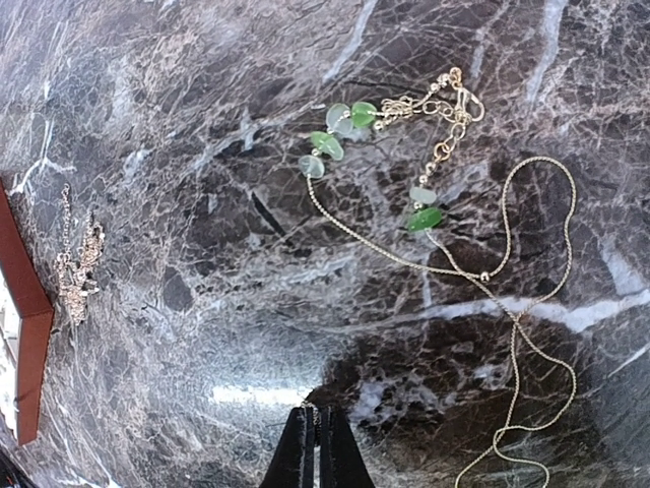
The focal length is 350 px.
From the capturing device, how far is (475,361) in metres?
0.083

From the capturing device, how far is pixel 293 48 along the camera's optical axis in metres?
0.095

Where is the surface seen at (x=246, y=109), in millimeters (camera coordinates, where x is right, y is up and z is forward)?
(-22, 43, 103)

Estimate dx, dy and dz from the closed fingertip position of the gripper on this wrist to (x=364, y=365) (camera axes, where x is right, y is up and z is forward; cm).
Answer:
(1.4, 1.7, 0.2)

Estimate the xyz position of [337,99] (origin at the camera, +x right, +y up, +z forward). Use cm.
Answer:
(0.6, 4.1, 9.1)

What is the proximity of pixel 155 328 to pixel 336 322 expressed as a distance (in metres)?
0.078

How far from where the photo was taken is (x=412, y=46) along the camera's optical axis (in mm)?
81

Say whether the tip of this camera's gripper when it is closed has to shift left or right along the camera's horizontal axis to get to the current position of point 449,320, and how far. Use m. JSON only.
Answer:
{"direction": "right", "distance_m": 0.035}

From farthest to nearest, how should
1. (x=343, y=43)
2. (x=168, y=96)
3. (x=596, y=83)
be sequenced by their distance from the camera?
(x=168, y=96) → (x=343, y=43) → (x=596, y=83)

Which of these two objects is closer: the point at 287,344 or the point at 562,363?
the point at 562,363

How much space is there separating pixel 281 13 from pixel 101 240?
121mm

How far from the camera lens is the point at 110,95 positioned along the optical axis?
13.0cm

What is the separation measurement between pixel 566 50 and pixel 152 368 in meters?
0.184

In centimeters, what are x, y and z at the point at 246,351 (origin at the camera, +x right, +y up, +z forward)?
(-2.3, -3.5, 11.1)

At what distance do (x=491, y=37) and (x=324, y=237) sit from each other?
0.073 metres

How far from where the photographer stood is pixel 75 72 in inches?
5.66

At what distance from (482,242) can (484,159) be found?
21 millimetres

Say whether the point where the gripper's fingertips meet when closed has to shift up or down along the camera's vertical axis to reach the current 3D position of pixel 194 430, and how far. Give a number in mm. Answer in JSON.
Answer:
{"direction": "down", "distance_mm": 26}

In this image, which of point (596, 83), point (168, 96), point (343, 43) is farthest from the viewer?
point (168, 96)

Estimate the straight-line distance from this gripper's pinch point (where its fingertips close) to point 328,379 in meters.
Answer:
0.013

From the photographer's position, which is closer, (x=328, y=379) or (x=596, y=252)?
(x=596, y=252)

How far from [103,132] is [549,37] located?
0.173 meters

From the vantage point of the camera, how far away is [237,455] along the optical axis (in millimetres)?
119

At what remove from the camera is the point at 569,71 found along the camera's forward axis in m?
0.066

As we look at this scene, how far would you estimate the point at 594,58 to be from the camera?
62 millimetres

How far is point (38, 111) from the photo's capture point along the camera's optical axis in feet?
0.541

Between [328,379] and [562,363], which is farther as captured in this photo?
[328,379]
